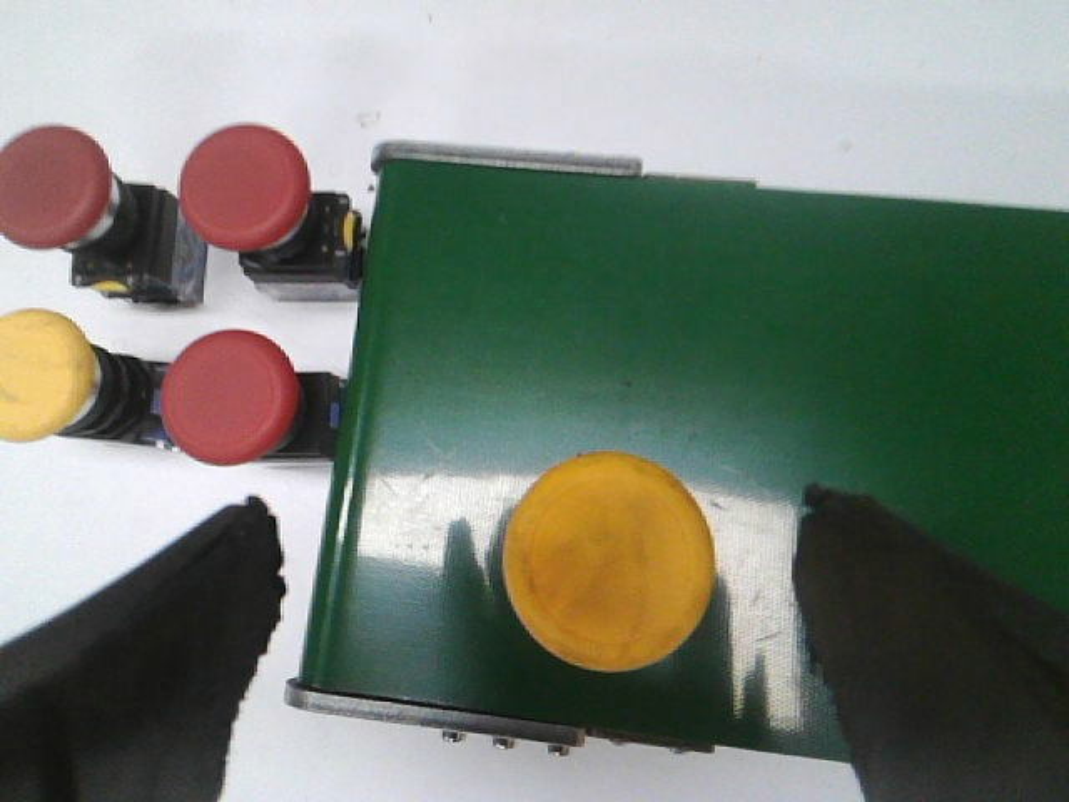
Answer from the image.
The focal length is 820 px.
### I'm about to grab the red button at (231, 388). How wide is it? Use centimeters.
3.8 cm.

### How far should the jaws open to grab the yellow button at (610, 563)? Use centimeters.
4.0 cm.

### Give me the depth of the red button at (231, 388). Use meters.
0.227 m.

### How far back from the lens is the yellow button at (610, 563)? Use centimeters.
15.5 cm.

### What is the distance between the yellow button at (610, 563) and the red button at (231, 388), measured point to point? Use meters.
0.125 m.

